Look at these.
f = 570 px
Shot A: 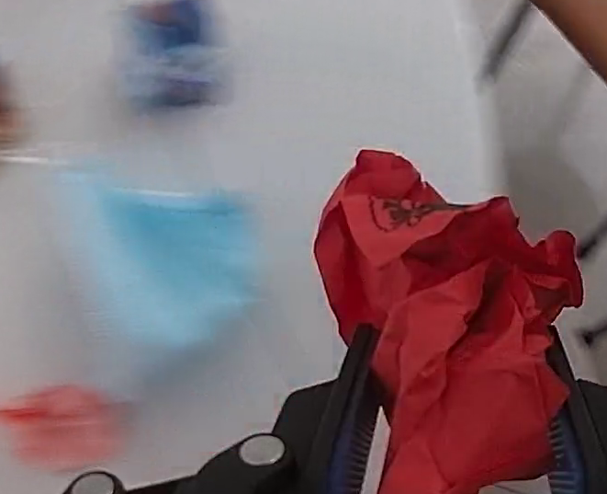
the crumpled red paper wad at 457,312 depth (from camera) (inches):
3.7
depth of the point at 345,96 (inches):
12.3
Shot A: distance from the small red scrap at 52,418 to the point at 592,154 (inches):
49.4
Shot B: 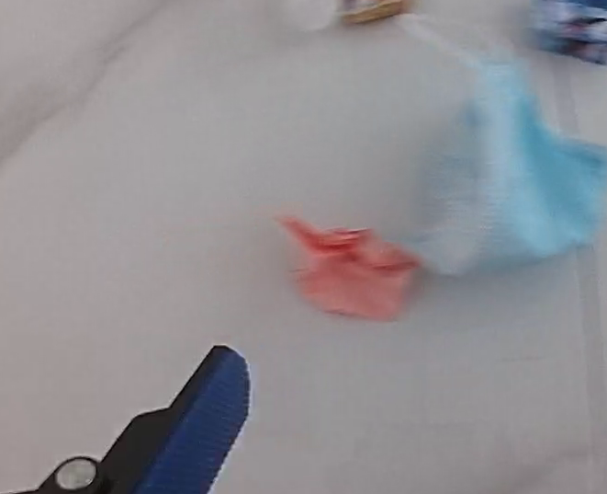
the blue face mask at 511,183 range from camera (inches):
7.9
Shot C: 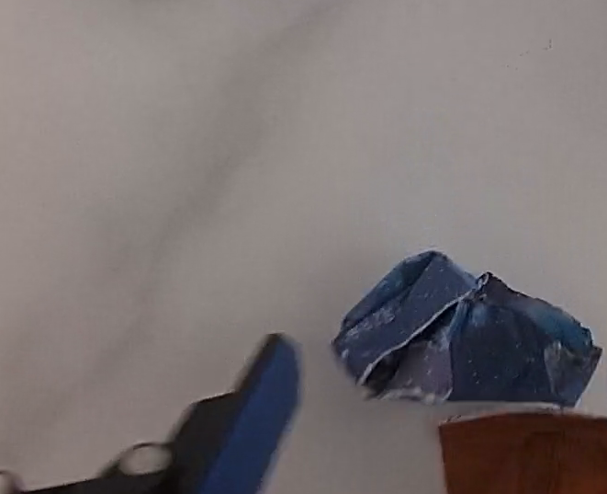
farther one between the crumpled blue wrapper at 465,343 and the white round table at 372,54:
white round table
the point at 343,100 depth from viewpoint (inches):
6.5
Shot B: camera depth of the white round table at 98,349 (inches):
11.3
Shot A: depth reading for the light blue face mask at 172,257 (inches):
9.1
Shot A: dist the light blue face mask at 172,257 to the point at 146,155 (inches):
3.6
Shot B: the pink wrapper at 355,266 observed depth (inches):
10.3
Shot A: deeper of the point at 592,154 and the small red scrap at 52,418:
point at 592,154
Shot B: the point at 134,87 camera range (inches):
13.5
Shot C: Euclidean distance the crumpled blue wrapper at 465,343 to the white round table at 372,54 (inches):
3.8
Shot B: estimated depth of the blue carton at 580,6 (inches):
10.7
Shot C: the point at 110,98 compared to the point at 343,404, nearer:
point at 343,404
